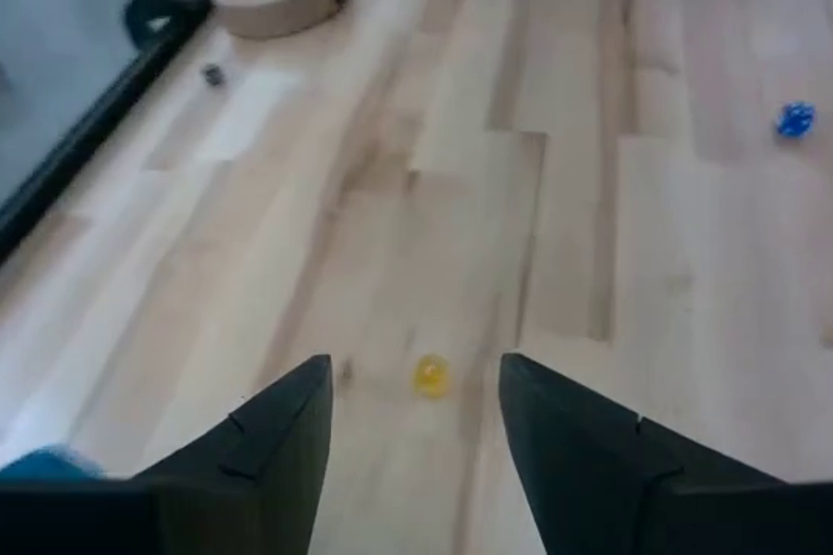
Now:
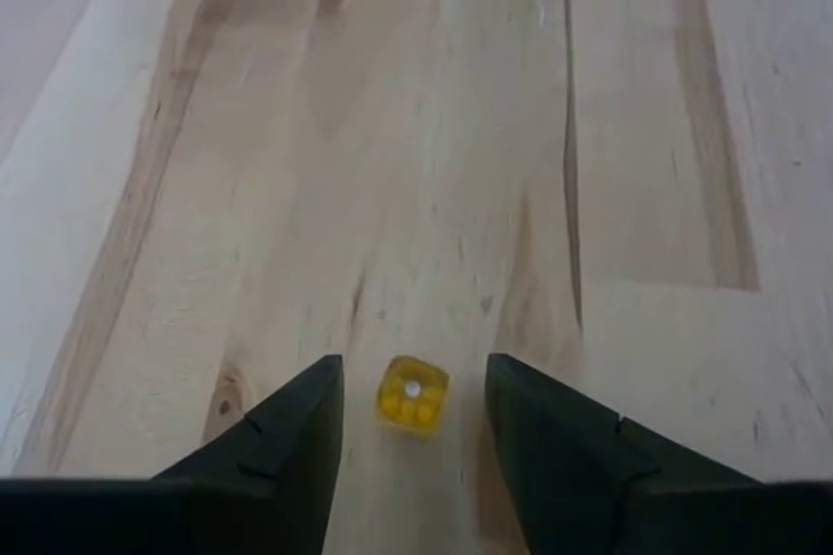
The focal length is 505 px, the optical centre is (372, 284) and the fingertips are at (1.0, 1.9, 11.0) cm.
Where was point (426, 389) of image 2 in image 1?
[436, 368]
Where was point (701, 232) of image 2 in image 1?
[587, 310]
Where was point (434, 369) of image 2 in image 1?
[441, 362]
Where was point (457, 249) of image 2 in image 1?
[463, 313]
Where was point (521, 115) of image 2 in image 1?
[503, 248]
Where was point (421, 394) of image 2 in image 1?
[433, 371]
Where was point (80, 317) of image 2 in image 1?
[276, 340]
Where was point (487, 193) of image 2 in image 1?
[480, 287]
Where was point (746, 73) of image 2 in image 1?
[631, 230]
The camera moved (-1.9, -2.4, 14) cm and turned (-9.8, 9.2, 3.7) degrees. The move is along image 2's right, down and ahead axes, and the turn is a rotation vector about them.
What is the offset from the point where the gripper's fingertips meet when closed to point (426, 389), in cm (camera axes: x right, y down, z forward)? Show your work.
Match in image 1: (436, 368)
Lens distortion: small
Without the rotation = (436, 368) rotated by (9.8, -9.2, -3.7) degrees = (357, 279)
Parallax in y = 279 - 389 = -110 px
Pixels from centre = 279 - 284 = -5 px
Depth = (focal length * move down - pixels from centre * move ahead) / parallax = (505 * (-2.4) - (-5) * 14) / (-110) = (-1212 - (-70)) / (-110) = -1142 / (-110) = 10.4 cm
Right of the camera = (x - centre x) * depth / focal length = (426 - 372) * 10.4 / 505 = 1.1 cm
Down from the camera = (y - centre y) * depth / focal length = (389 - 284) * 10.4 / 505 = 2.2 cm
Offset = (right, down, depth) - fingertips = (1.1, 2.2, 10.4) - (1.0, 1.9, 11.0) = (0.1, 0.3, -0.6) cm
Between the fingers? yes
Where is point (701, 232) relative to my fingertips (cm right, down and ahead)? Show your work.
Match in image 1: (587, 310)
Lens distortion: small
Without the rotation = (587, 310) rotated by (9.8, -9.2, -3.7) degrees = (496, 213)
Parallax in x = 496 - 701 = -205 px
Pixels from centre = 496 - 372 = 124 px
Depth = (focal length * move right - pixels from centre * move ahead) / parallax = (505 * (-1.9) - 124 * 14) / (-205) = (-959.5 - 1736) / (-205) = -2695.5 / (-205) = 13.1 cm
Right of the camera = (x - centre x) * depth / focal length = (701 - 372) * 13.1 / 505 = 8.5 cm
Down from the camera = (y - centre y) * depth / focal length = (232 - 284) * 13.1 / 505 = -1.3 cm
Offset = (right, down, depth) - fingertips = (8.5, -1.3, 13.1) - (1.0, 1.9, 11.0) = (7.5, -3.2, 2.1) cm
Between the fingers? no
